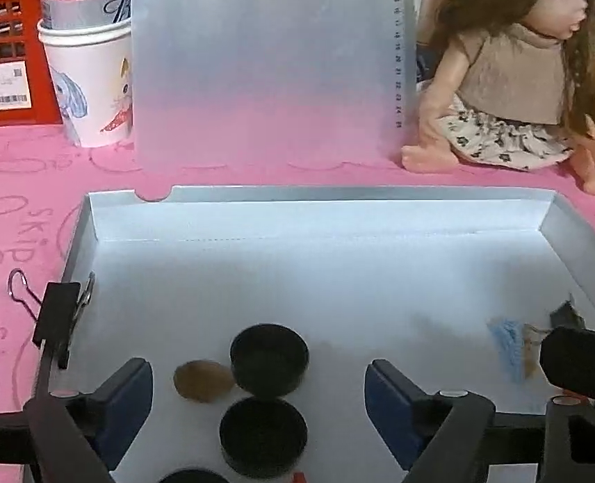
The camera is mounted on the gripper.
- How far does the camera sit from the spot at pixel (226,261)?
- 0.277m
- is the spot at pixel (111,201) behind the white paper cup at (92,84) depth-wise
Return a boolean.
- False
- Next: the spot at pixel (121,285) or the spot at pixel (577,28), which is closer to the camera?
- The spot at pixel (121,285)
